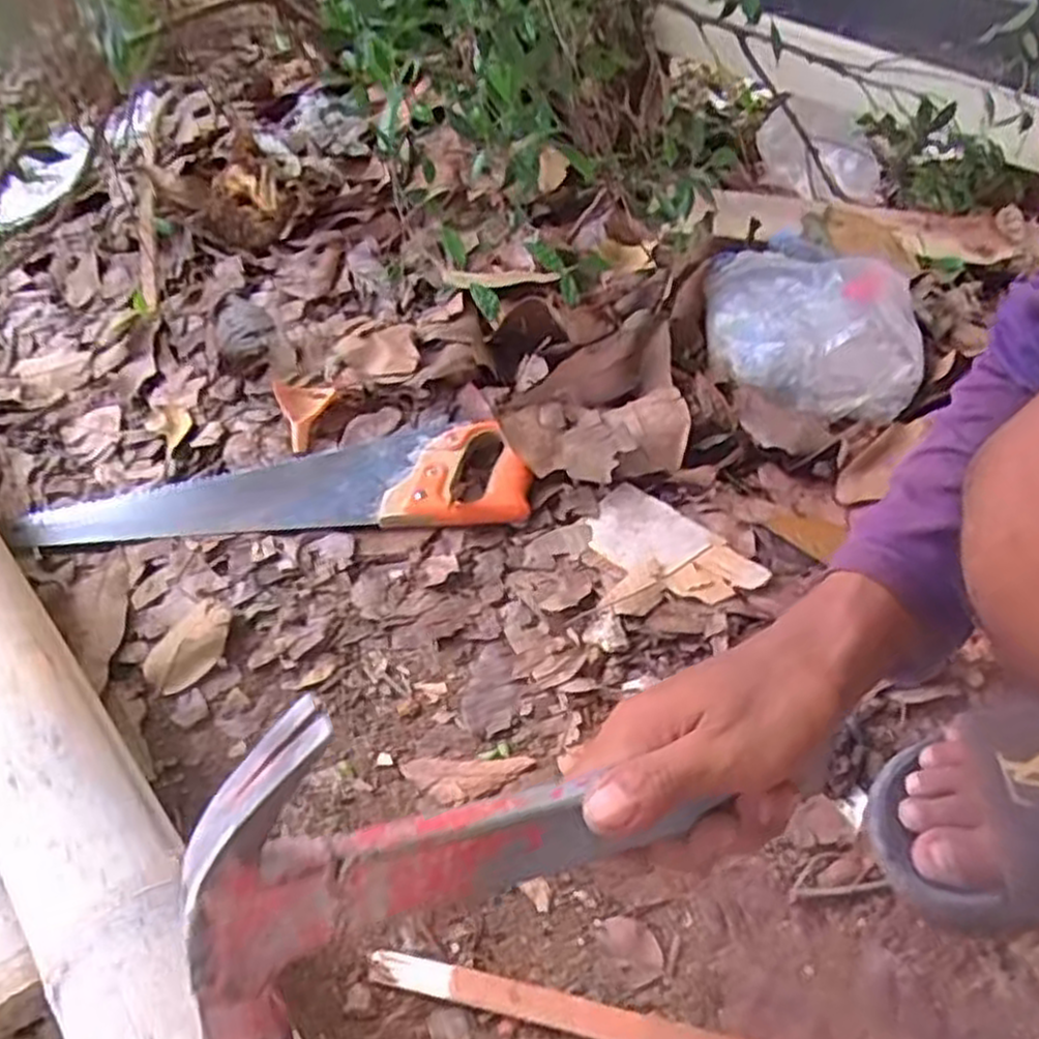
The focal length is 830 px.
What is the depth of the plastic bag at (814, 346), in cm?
77.6
